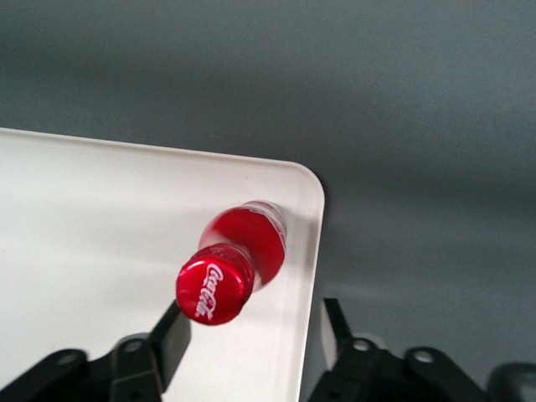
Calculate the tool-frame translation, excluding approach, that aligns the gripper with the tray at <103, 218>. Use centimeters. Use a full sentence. To center the tray at <103, 218> on the tool axis, the gripper moves 15.3 cm left and 1.7 cm up.
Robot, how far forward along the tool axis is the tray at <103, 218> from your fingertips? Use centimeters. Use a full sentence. The remaining forward travel before the fingers are even with the tray at <103, 218> is 15.6 cm.
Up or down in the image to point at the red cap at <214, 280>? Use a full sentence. As shown by the wrist cam, the gripper reaches the red cap at <214, 280> in aim by moving up.
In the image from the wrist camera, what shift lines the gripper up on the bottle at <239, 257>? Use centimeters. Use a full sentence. Before approaching the bottle at <239, 257>, the arm must first move 0.3 cm left and 3.4 cm up.
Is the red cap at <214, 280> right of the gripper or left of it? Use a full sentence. From the hand's current position, the red cap at <214, 280> is to the left.
